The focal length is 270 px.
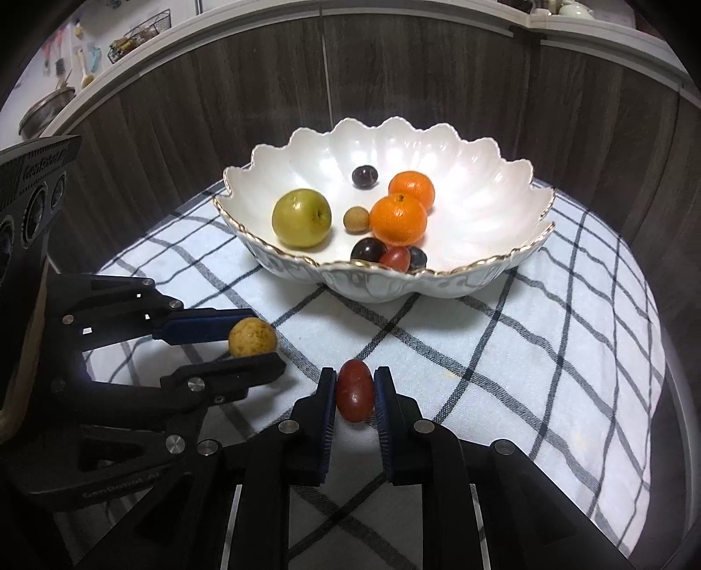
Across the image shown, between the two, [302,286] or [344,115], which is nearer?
[302,286]

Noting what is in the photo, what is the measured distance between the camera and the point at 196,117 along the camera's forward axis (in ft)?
1.300

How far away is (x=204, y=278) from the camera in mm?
217

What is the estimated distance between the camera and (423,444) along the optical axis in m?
0.072

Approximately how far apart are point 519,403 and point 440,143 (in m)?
0.285

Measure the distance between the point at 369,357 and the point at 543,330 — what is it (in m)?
0.127

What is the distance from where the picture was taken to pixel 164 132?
1.308 ft

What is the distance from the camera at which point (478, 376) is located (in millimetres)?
146

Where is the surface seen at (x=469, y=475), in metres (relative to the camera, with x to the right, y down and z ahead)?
(0.033, 0.049, 0.061)

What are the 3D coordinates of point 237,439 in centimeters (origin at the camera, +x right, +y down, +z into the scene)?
(-6.6, 7.8, 12.9)

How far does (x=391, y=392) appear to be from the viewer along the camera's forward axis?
99 mm

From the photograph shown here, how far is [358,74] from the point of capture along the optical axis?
0.380 m

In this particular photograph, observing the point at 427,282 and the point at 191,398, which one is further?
the point at 427,282

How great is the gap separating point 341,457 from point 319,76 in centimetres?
57.3

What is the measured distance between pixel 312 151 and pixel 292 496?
0.329 metres

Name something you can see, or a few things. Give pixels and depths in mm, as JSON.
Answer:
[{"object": "bowl", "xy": [490, 184], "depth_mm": 231}, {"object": "apple", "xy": [301, 218], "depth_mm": 190}, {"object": "cloth", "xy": [547, 350], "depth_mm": 148}, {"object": "speckled fruit", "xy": [252, 337], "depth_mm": 124}, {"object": "oblong dark-red fruit", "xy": [354, 397], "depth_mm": 109}]

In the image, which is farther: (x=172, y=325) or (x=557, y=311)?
(x=557, y=311)

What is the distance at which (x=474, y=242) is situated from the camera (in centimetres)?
21.0
